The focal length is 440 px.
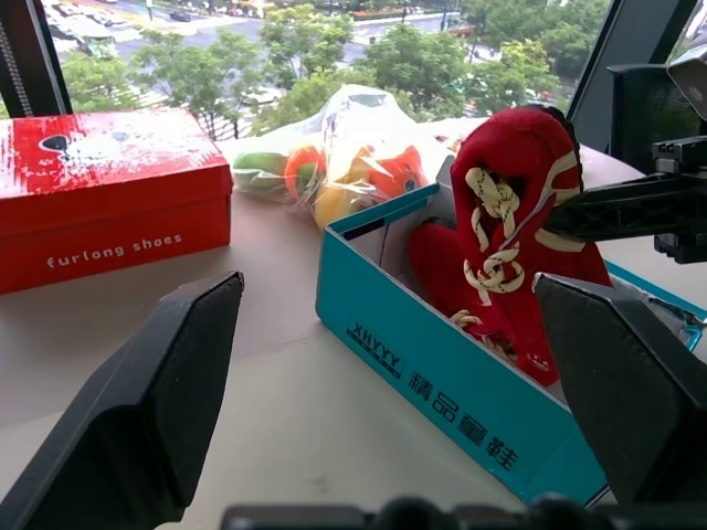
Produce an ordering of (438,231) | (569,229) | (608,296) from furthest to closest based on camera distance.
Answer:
(438,231) > (569,229) > (608,296)

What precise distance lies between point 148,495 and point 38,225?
0.293 meters

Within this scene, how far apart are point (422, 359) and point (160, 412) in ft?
0.654

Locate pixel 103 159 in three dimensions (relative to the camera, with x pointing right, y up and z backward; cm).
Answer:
(-18.6, 7.9, -31.9)

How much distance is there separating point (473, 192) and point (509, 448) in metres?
0.134

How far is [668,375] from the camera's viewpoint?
0.206 ft

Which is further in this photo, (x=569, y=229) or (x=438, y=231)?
(x=438, y=231)

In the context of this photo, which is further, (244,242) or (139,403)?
(244,242)

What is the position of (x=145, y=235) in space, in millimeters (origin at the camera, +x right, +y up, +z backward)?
(-162, 23, -335)

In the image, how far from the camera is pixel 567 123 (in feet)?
0.660

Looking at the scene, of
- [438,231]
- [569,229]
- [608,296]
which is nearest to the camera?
[608,296]

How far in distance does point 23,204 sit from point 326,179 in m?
0.217

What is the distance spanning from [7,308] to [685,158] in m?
0.405

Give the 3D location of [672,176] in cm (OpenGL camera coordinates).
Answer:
(14.6, 4.2, -20.1)

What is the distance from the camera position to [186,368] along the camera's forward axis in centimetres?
6.9

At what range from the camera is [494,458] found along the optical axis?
0.784 feet

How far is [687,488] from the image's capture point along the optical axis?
2.48 inches

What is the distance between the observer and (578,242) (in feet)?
0.701

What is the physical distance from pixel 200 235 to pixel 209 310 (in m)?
0.299

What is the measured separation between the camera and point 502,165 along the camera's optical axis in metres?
0.204

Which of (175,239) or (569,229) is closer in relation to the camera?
(569,229)

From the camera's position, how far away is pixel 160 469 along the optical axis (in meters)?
0.064

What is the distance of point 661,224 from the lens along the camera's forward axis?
0.199m
